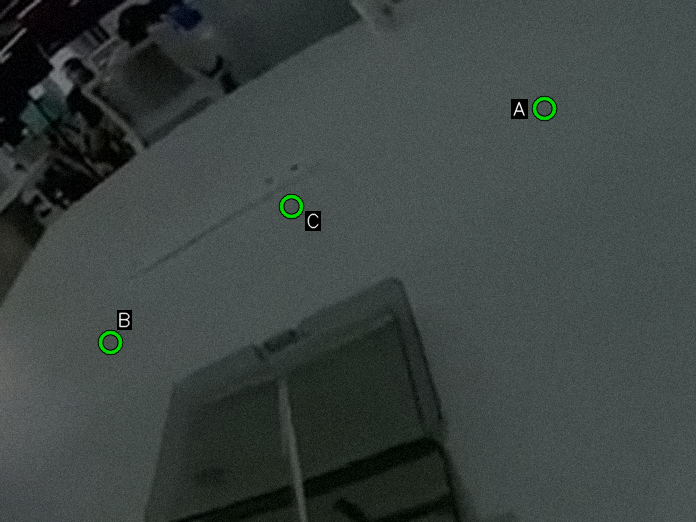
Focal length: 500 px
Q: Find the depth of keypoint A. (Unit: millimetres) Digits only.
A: 407
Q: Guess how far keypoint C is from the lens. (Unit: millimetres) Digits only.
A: 492
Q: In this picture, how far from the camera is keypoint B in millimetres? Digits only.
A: 481
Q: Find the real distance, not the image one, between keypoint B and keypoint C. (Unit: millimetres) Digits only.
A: 238
